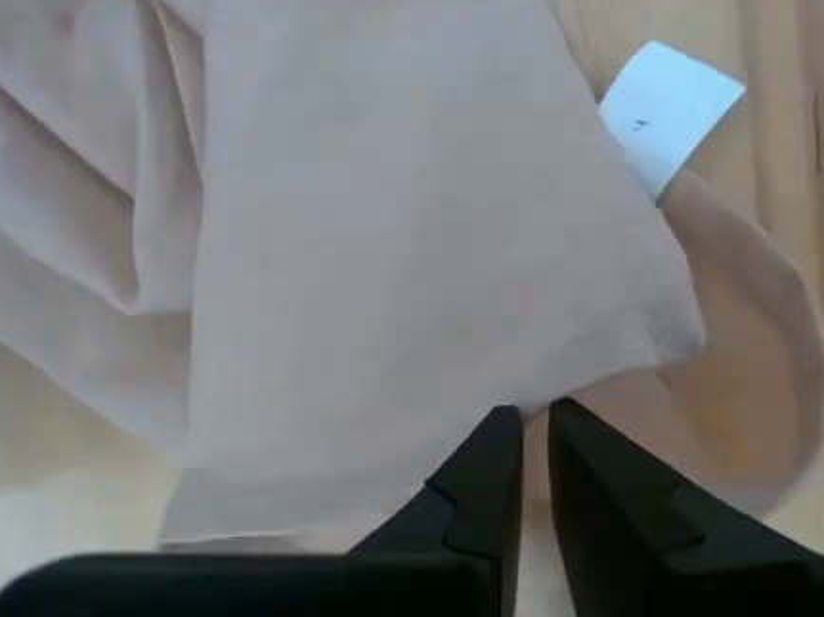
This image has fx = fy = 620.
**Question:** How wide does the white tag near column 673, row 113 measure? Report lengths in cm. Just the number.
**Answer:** 2.7

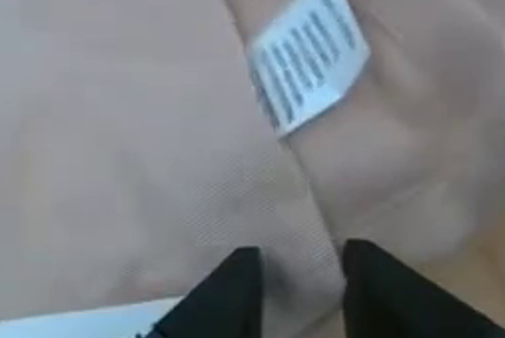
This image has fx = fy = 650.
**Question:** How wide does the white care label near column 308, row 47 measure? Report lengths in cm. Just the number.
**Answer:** 2.3

